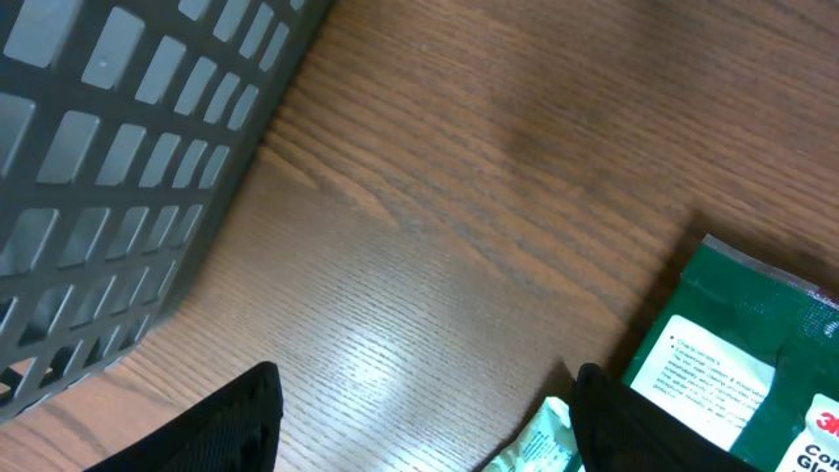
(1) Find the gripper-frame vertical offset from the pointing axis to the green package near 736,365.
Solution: The up/down move of the end effector in its own frame that lines it up with the green package near 736,365 is 7.6 cm down.
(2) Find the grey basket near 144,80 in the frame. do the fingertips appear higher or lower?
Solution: In the frame, the fingertips appear lower than the grey basket near 144,80.
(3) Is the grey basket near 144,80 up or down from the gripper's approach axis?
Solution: For pointing at the grey basket near 144,80, the required vertical shift in the tool frame is up.
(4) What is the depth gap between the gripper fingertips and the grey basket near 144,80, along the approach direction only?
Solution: The approach-axis offset between the TCP and the grey basket near 144,80 is 9.4 cm.
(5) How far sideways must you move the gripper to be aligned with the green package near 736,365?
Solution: The left-right offset of the green package near 736,365 with respect to the end effector is 15.5 cm right.
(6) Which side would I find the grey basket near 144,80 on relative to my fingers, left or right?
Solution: With respect to the fingers, the grey basket near 144,80 is located on the left.
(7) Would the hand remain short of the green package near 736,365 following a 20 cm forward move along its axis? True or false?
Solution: False
